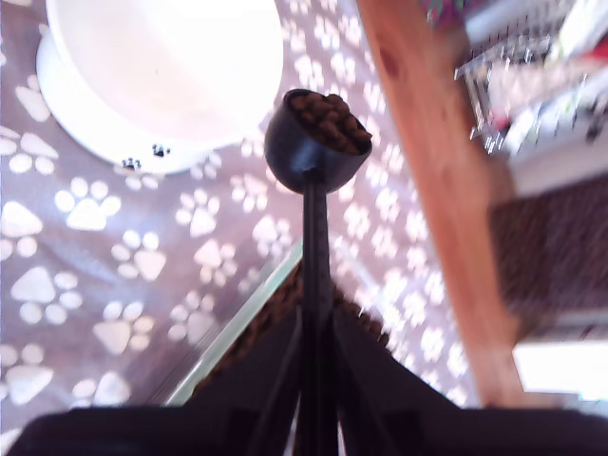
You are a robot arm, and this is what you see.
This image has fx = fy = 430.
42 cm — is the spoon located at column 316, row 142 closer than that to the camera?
yes

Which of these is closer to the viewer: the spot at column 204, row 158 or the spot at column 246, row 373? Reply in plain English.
Looks like the spot at column 246, row 373.

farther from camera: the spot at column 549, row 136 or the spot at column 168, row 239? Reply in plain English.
It would be the spot at column 549, row 136.

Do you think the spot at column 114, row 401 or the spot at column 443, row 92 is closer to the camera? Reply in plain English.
Looks like the spot at column 114, row 401.

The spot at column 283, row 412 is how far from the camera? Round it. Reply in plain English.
The camera is 10 cm from the spot at column 283, row 412.

